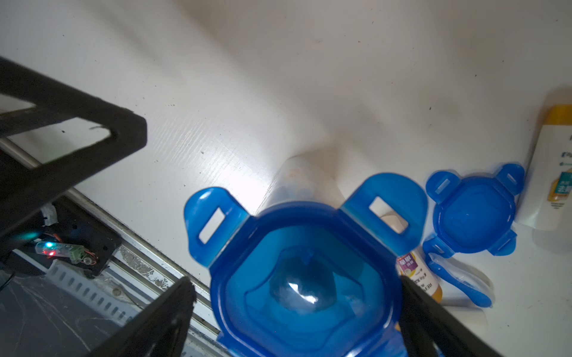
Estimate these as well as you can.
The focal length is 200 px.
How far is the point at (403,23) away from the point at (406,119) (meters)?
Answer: 0.085 meters
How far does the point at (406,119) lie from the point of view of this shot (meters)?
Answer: 0.213 meters
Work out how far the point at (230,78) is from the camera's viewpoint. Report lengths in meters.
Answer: 0.204 meters
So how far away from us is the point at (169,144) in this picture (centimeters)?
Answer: 21.9 centimeters
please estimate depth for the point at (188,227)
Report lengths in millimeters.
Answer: 87 millimeters
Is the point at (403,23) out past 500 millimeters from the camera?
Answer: no
